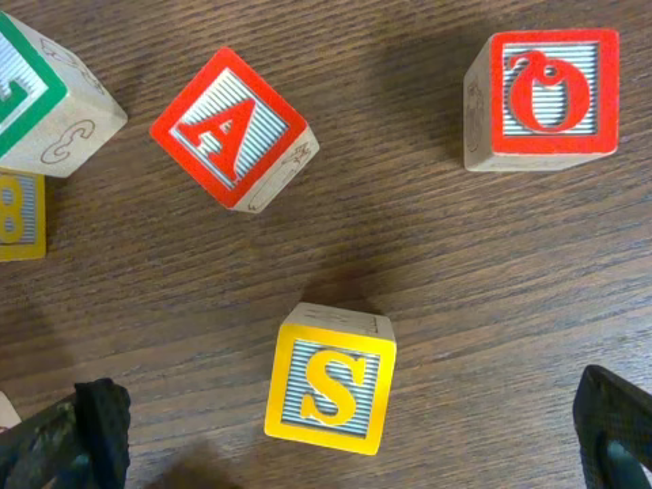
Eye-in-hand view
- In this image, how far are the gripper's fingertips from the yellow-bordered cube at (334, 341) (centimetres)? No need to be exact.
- approx. 2 centimetres
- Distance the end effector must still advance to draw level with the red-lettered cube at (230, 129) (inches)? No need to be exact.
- approx. 2 inches
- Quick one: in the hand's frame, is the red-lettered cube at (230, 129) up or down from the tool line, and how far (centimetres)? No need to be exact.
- up by 5 centimetres
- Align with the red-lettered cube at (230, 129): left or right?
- left
